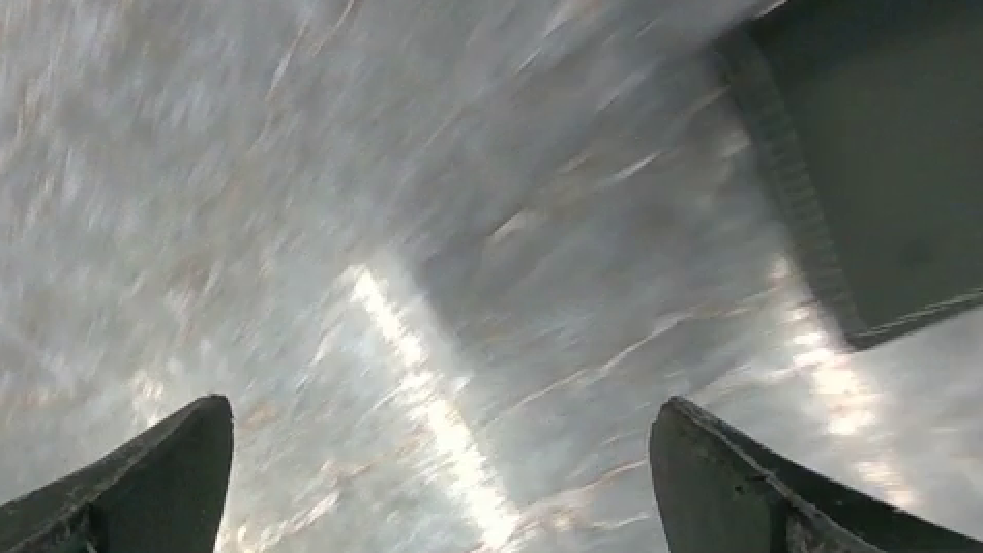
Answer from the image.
Measure how far the black folding wallet seen at (924, 96) is from the gripper's fingertips. -> 115 millimeters
